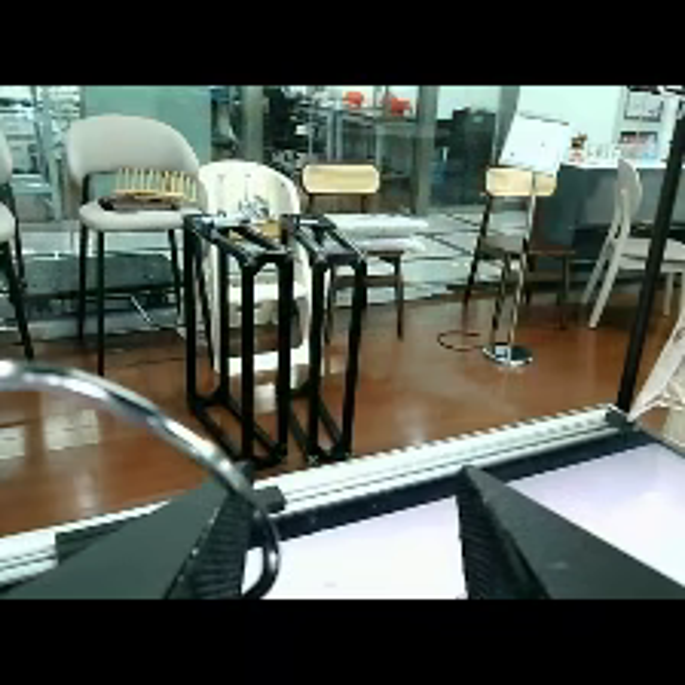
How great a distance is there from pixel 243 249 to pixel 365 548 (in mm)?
1138

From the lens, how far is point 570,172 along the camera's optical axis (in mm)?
3605

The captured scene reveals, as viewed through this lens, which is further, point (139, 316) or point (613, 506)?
point (139, 316)

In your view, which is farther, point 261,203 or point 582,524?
point 261,203

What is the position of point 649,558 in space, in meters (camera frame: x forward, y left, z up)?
(0.915, -0.409, -0.251)

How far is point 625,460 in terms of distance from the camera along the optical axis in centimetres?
113.9

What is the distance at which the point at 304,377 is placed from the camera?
2522 millimetres

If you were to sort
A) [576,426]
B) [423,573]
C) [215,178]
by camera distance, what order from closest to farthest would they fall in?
[423,573], [576,426], [215,178]

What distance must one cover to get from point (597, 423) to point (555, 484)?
223 millimetres

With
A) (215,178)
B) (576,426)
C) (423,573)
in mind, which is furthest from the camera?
(215,178)

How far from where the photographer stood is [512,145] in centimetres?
314.9

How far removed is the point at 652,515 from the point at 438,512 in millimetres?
298

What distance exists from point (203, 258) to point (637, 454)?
1522 mm

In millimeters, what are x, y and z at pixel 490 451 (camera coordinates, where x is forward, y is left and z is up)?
(1110, -254, -142)

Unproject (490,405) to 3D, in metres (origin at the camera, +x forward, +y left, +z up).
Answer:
(2.662, -0.610, -0.173)

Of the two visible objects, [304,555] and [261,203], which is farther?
[261,203]

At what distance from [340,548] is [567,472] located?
1.323 feet

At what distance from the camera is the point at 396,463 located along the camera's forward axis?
3.443 feet

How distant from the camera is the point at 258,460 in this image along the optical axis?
211.4 centimetres

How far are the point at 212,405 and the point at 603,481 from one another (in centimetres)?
153.3

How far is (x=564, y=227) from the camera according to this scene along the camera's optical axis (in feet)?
12.068

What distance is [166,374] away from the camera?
2631 millimetres

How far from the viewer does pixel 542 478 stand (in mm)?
1075
